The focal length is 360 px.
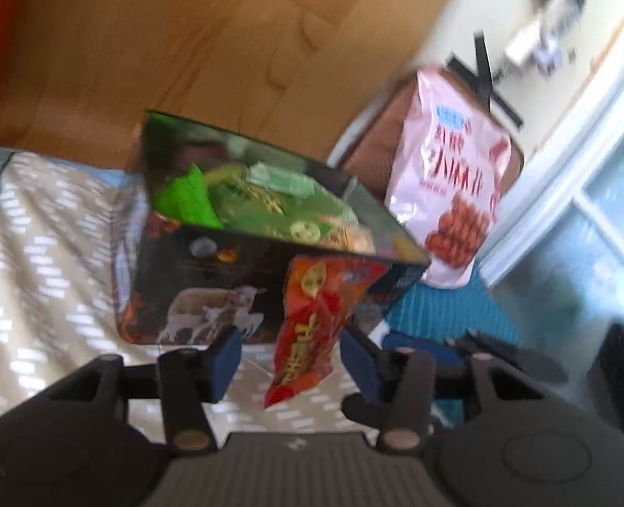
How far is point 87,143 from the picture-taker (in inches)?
10.20

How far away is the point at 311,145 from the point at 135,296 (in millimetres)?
291

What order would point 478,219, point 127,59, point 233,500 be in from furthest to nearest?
point 478,219, point 127,59, point 233,500

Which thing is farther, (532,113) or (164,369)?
(532,113)

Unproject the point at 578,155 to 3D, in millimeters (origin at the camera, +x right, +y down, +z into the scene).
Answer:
(490, -176, 492)

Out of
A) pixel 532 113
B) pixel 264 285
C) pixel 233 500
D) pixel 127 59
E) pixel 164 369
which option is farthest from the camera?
pixel 532 113

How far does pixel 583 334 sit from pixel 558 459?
2.051ft

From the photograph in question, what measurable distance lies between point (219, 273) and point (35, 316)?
0.101m

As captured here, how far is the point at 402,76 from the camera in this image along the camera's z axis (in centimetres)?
34.6

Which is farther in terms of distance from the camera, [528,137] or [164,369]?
[528,137]

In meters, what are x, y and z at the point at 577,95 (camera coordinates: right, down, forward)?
(0.509, -0.295, 0.480)

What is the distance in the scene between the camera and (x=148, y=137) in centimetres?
18.4

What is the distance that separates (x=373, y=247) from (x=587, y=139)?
57.6 centimetres

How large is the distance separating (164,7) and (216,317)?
0.241 metres

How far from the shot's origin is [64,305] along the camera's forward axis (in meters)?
0.153

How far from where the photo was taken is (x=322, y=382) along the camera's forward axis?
0.724ft

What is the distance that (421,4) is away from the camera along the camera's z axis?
0.880 feet

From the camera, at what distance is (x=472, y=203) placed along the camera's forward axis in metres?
0.376

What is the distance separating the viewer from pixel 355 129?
1.267 feet

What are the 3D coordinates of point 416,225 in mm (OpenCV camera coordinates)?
(112, -30, 367)

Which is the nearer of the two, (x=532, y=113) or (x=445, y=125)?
(x=445, y=125)

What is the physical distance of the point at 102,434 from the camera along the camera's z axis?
0.173 ft
